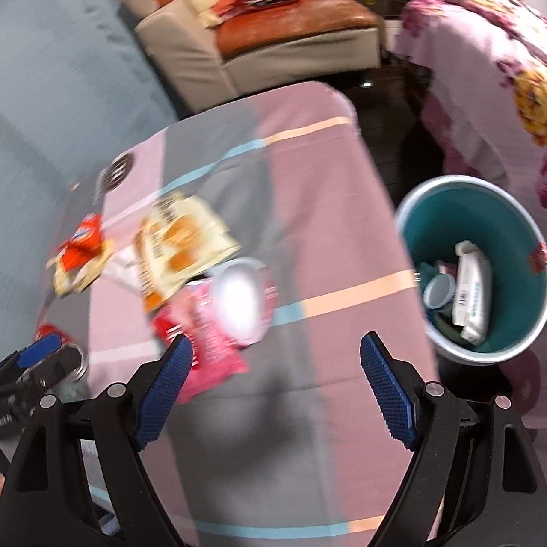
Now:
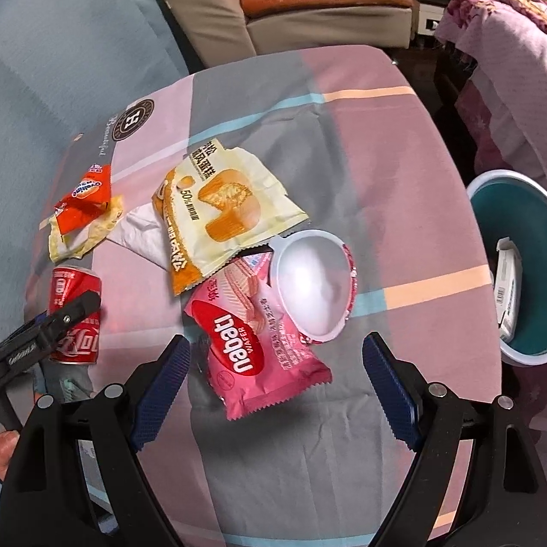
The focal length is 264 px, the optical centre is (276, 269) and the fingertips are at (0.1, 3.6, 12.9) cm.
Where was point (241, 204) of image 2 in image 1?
[191, 243]
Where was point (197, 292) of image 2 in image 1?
[160, 312]
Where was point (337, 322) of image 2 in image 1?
[258, 329]
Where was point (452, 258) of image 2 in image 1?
[368, 269]
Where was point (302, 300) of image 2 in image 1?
[234, 313]
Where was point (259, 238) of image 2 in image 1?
[203, 268]
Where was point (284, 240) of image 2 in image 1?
[218, 268]
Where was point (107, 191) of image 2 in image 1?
[99, 236]
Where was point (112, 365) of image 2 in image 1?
[103, 376]
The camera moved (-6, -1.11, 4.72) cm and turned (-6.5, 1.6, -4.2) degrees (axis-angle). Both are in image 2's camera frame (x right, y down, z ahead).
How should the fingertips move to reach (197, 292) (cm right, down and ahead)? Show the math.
In image 1: (160, 312)
Lens distortion: too large to triangulate
Depth ≈ 16.8 cm
Right of the camera ≈ -5.2 cm
Down from the camera ≈ 1.5 cm
Offset = (right, down, depth) - fingertips = (-5.2, 1.5, 16.8) - (0.1, 3.6, 12.9) = (-5.3, -2.1, 3.9) cm
Between the fingers? no
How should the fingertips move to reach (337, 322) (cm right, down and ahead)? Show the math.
In image 1: (258, 329)
Lens distortion: small
With the camera's turn undone = (258, 329) rotated by (6.5, -1.6, 4.2) degrees = (248, 297)
Shift in x = 248 - 337 = -89 px
Pixels from centre = 248 - 276 = -28 px
Depth = (focal length · move right - pixels from centre · move ahead) / shift = (264 · (-6) - (-28) · 4.72) / (-89) = (-1584 - (-132.16)) / (-89) = -1451.84 / (-89) = 16.3 cm
Right of the camera = (x - centre x) · depth / focal length = (337 - 276) · 16.3 / 264 = 3.8 cm
Down from the camera = (y - centre y) · depth / focal length = (322 - 269) · 16.3 / 264 = 3.3 cm
Offset = (right, down, depth) - fingertips = (3.8, 3.3, 16.3) - (0.1, 3.6, 12.9) = (3.7, -0.3, 3.4) cm
Between the fingers? no
